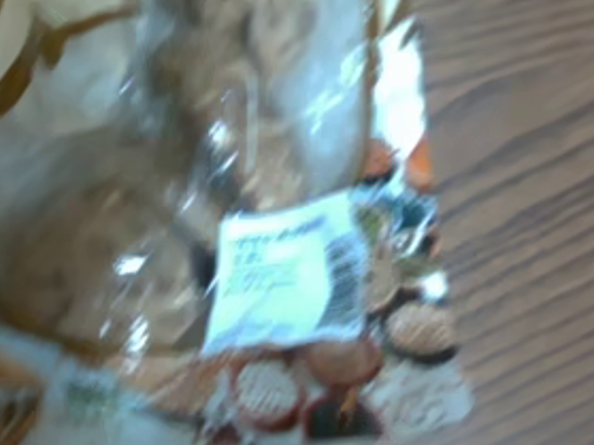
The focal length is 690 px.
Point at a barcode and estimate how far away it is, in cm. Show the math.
Location: (345, 256)
Endpoints: (340, 324), (349, 238)
Size in the image = sqrt((349 - 340)^2 + (324 - 238)^2) = 86 px
Actual size ≈ 2.2 cm
Depth = focal length * actual size / size in the image = 690 * 2.2 / 86 = 17.7 cm
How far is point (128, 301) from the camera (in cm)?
14.8
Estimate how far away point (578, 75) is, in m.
0.21
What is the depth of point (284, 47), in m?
0.17
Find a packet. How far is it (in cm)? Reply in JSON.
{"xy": [137, 284], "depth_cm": 14.8}
